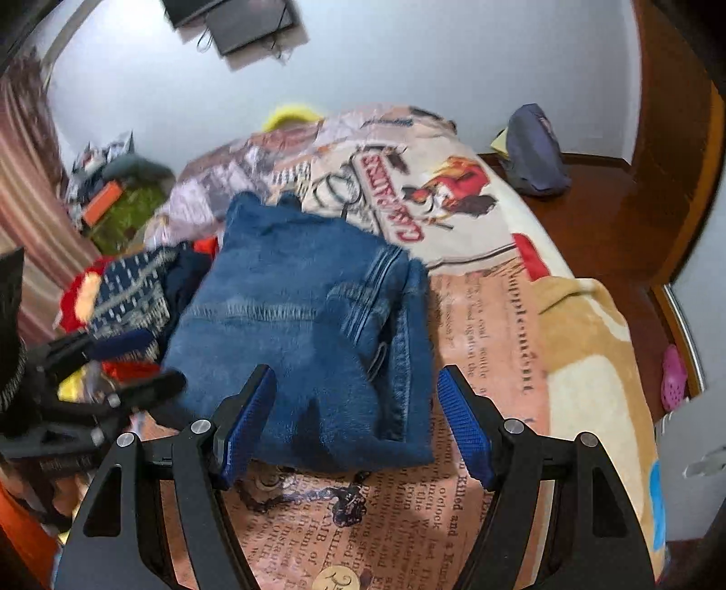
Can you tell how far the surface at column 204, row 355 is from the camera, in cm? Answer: The camera is 20.7 centimeters from the surface at column 204, row 355.
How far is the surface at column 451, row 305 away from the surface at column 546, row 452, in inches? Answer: I get 8.9 inches.
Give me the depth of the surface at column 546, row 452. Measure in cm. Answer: 6.2 centimeters, roughly.
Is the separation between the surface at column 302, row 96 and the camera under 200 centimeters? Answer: Yes
